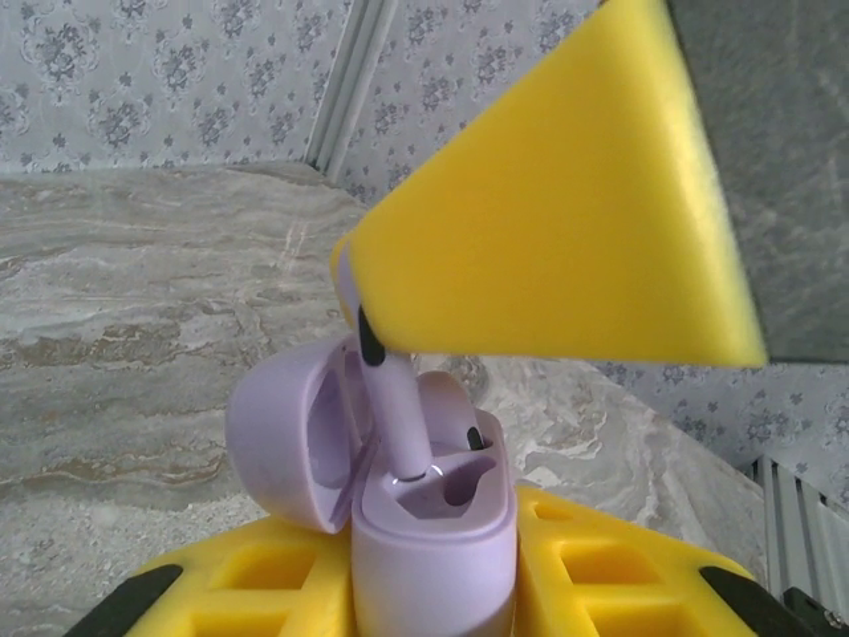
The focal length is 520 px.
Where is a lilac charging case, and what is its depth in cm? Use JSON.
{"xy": [434, 540], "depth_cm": 5.5}
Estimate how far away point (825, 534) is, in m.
0.537
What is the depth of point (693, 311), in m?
0.044
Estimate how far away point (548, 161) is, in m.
0.047
